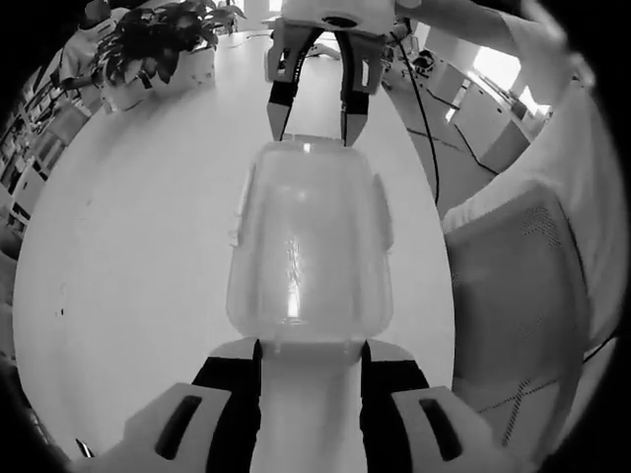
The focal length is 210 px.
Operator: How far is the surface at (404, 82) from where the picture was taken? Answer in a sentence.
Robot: The picture puts the surface at (404, 82) at a depth of 2.22 metres.
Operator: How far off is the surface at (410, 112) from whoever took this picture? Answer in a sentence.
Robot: The estimated depth of the surface at (410, 112) from the camera is 1.76 metres.
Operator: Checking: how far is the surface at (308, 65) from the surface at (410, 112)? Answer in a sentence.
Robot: In the real scene, the surface at (308, 65) and the surface at (410, 112) are separated by 1.93 metres, point to point.
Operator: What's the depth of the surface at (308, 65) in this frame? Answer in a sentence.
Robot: From the viewpoint of this photo, the surface at (308, 65) is 0.44 metres away.
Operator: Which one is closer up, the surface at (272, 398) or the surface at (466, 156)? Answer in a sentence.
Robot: Measured from the camera, the closer of the surface at (272, 398) and the surface at (466, 156) is the surface at (272, 398).
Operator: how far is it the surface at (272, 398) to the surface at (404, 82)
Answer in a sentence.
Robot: The Euclidean distance from the surface at (272, 398) to the surface at (404, 82) measures 3.60 metres.
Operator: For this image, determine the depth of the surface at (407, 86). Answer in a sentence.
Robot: The camera sees the surface at (407, 86) at a depth of 2.15 metres.
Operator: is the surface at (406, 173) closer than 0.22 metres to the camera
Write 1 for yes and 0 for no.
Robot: 0
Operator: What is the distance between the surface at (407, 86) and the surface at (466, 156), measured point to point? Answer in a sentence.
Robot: In the real scene, the surface at (407, 86) and the surface at (466, 156) are separated by 1.50 metres, point to point.
